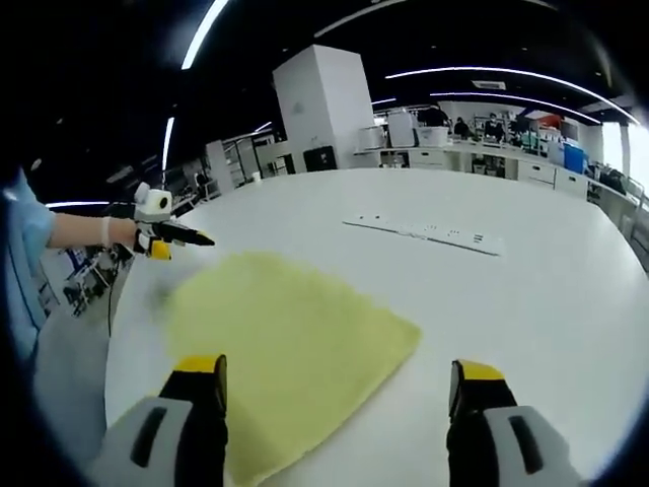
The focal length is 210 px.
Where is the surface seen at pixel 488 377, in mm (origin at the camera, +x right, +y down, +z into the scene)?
(68, 52, 66)

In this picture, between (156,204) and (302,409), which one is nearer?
(302,409)

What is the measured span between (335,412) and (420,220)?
0.347 meters

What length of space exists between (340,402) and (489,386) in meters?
0.105

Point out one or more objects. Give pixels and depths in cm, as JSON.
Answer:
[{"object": "white pillar", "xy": [323, 107], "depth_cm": 217.5}]

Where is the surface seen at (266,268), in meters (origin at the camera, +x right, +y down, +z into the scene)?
(-0.107, 0.013, 0.320)

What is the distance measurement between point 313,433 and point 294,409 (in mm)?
25

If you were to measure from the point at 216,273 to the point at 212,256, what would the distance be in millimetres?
114

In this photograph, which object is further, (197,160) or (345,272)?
(197,160)

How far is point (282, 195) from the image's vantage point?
81.2cm

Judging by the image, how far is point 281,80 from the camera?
89.40 inches

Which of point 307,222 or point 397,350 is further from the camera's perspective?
point 307,222

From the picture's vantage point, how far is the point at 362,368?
15.1 cm

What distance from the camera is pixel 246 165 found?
5.460 m

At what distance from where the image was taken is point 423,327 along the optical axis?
0.587 ft

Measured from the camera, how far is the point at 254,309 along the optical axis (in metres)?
0.239

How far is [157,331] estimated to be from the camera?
0.229m

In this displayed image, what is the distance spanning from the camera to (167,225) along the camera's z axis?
1.062ft
